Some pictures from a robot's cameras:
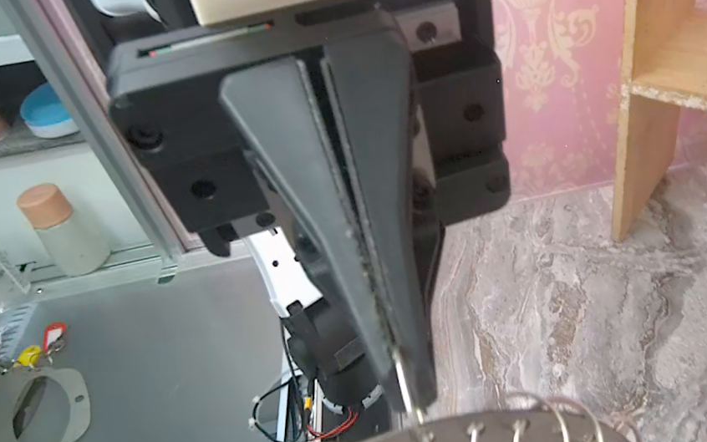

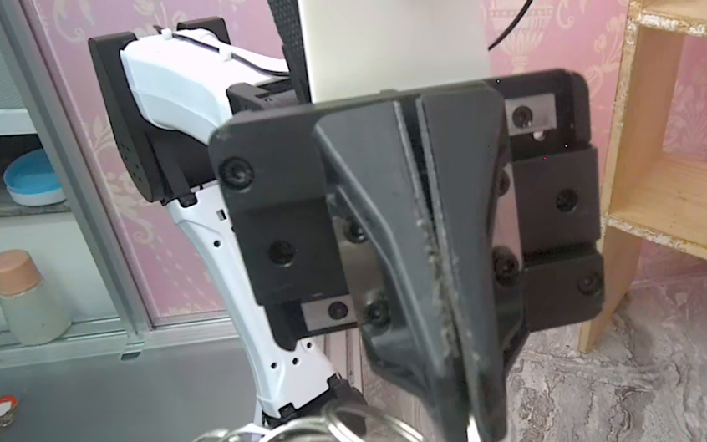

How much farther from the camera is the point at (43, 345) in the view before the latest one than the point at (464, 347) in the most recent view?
0.728 meters
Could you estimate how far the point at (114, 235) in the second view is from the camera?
Approx. 0.823 meters
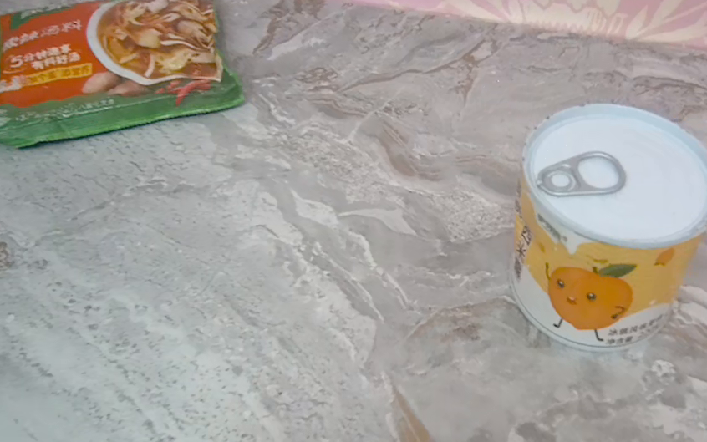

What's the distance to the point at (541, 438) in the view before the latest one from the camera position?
Approx. 0.626 meters
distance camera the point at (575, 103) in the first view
Approx. 0.770 meters
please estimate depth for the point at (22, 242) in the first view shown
Approx. 0.966 meters
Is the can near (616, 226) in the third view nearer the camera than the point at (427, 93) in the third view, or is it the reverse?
The can near (616, 226) in the third view
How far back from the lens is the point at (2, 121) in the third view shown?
Approx. 0.340 meters
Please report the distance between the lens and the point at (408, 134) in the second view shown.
Approx. 0.131 meters
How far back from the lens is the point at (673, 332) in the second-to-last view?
Approx. 0.727 meters
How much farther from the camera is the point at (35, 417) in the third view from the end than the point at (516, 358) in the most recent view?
0.511 meters
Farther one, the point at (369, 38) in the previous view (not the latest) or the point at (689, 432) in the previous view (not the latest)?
The point at (689, 432) in the previous view (not the latest)
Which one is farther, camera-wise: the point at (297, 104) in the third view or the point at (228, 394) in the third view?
The point at (297, 104) in the third view
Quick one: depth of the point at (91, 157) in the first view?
Approx. 0.875 meters
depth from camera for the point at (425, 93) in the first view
Approx. 0.169 meters
